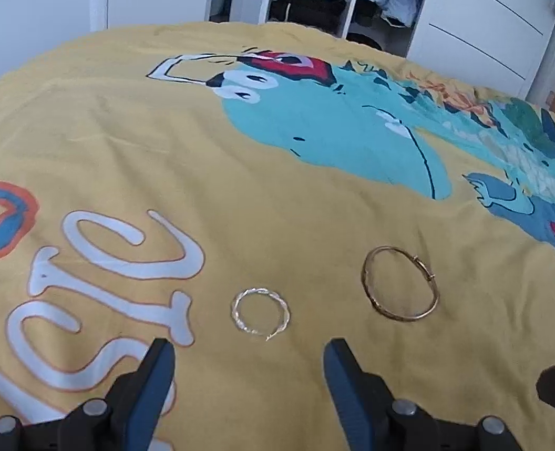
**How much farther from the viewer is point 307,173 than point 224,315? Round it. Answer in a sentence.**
Measured from the camera, point 307,173 sits behind point 224,315 by 5 inches.

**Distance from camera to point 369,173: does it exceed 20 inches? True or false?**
False.

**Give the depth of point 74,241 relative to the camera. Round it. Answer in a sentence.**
Point 74,241 lies at roughly 8 inches from the camera.

